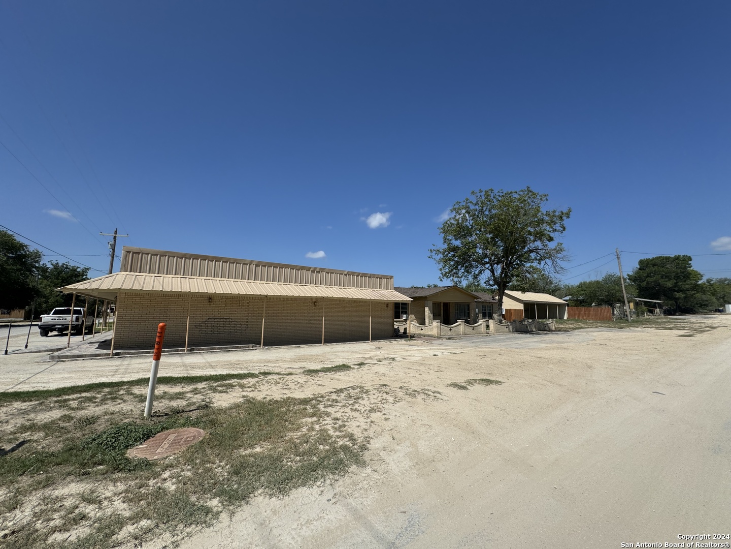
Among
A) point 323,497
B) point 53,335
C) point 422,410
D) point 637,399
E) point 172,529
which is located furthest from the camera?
point 53,335

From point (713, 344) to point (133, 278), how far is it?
28.4 m

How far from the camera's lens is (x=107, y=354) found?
12.9 m

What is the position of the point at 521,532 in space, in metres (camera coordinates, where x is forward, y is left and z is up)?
(2.70, -1.26, -2.08)

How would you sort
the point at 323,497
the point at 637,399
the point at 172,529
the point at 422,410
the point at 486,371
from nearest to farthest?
1. the point at 172,529
2. the point at 323,497
3. the point at 422,410
4. the point at 637,399
5. the point at 486,371

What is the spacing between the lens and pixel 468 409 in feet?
19.4

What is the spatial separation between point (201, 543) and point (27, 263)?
189 ft

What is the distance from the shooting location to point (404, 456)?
160 inches

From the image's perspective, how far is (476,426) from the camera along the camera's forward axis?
16.8 feet

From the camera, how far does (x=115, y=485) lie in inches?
128

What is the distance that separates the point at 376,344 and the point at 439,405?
13.0 meters

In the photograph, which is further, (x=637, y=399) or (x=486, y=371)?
(x=486, y=371)

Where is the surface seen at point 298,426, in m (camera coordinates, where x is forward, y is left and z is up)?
(4.86, 0.97, -2.21)

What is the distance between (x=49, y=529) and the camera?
8.46ft

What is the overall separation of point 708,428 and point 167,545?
24.0ft

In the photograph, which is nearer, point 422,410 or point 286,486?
point 286,486

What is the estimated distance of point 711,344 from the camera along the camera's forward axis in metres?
17.3

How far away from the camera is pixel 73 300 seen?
14844 mm

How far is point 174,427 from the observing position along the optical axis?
4.82m

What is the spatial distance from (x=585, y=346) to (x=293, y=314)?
1541cm

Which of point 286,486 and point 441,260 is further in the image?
point 441,260

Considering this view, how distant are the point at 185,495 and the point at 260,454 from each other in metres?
0.97

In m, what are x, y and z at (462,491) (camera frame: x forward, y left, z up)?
(3.32, -0.97, -2.16)
